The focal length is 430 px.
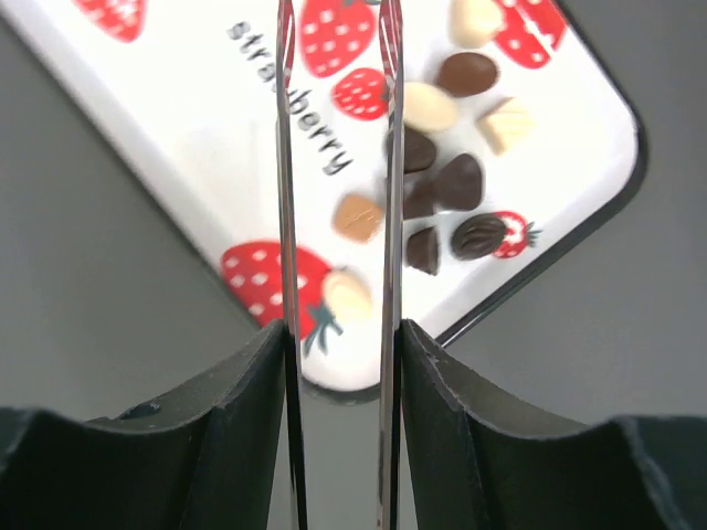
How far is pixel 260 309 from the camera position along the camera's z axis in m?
0.26

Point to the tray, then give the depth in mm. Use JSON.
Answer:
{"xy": [189, 144], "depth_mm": 260}

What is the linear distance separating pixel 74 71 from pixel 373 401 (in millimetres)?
271

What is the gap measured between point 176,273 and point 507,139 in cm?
21.8

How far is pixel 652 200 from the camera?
0.921ft

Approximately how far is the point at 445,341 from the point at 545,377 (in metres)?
0.08

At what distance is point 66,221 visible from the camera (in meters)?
0.26

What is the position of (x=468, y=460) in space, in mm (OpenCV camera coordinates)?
(17, 28, 62)

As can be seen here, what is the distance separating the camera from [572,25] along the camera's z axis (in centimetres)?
26.3

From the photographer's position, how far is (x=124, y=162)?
0.26m

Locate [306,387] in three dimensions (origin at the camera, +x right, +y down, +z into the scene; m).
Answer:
(-0.030, 0.075, 0.275)

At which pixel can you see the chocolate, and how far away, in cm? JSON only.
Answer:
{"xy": [460, 182], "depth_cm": 25.5}

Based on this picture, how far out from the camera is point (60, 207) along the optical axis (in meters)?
0.26

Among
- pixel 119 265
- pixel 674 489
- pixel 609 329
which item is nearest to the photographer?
pixel 674 489

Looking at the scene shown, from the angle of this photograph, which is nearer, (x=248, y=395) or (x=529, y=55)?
(x=248, y=395)

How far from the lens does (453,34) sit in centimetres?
26.2

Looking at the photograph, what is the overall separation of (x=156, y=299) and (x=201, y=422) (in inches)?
8.95

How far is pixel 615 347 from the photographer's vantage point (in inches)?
11.25

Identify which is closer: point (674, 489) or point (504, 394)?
point (674, 489)
